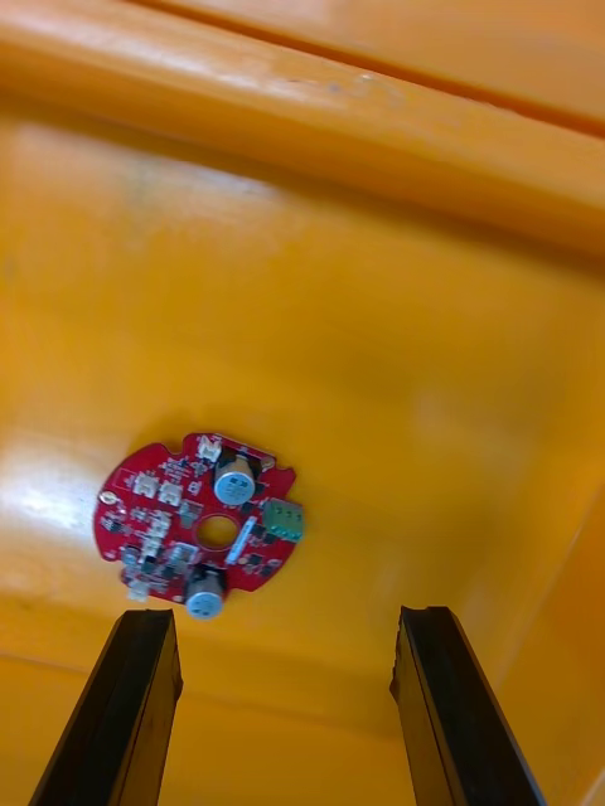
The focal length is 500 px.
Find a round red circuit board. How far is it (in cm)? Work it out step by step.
Position in the image: (195, 525)
Edges: (101, 489), (290, 554)
Apparent size = sqrt((290 - 101)^2 + (554 - 489)^2) = 200 px
Real size: about 9.1 cm
Distance = focal length * real size / apparent size = 500 * 9.1 / 200 = 22.8 cm
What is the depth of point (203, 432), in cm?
21.5
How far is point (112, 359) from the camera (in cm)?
20.5
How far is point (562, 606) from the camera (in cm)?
23.0
